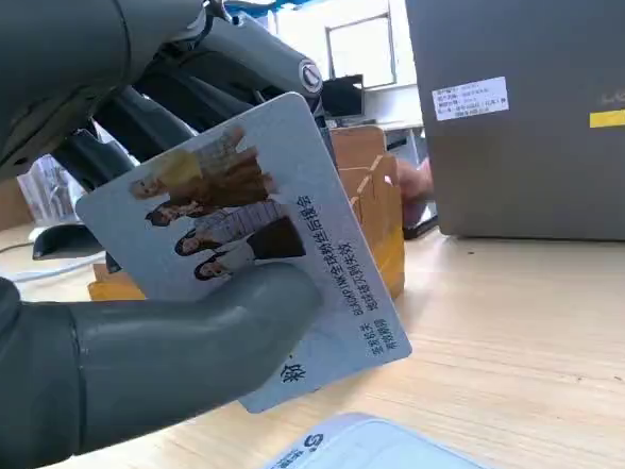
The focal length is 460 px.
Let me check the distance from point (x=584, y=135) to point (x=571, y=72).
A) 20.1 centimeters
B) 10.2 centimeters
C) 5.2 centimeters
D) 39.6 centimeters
C) 5.2 centimeters
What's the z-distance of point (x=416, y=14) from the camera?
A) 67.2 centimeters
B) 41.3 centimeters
B) 41.3 centimeters
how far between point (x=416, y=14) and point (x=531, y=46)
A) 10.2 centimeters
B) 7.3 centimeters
A) 10.2 centimeters
